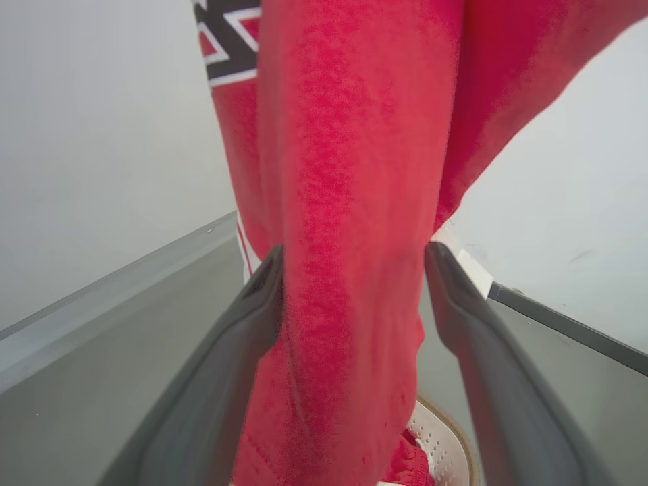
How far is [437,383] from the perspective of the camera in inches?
23.32

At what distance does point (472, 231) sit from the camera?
2.423 feet

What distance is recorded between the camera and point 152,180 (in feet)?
2.266

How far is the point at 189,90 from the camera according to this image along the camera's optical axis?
67.7 cm

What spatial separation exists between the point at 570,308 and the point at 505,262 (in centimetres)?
15.6

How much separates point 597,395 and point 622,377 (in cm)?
8.2

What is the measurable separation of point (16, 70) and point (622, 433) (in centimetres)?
111.1

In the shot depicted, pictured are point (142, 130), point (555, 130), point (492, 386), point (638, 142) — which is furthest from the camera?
point (142, 130)

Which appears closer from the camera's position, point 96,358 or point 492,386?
point 492,386

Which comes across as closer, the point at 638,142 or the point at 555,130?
the point at 638,142

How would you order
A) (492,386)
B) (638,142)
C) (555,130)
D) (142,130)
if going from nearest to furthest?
(492,386) < (638,142) < (555,130) < (142,130)

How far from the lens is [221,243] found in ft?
2.846

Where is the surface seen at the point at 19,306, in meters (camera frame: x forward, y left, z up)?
(0.613, 0.556, -0.115)

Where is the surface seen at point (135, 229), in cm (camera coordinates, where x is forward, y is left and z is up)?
(70.4, 38.5, 2.6)

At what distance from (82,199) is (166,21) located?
0.341 m

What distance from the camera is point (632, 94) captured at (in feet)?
1.520

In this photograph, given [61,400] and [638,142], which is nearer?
[638,142]

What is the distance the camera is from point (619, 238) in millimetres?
540

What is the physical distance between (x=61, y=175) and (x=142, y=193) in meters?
0.134

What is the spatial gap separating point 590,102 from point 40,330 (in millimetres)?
1055

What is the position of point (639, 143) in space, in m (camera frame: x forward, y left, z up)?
(0.477, -0.477, 0.152)

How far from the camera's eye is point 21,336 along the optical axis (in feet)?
2.082

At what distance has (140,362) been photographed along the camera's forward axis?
65.9 cm
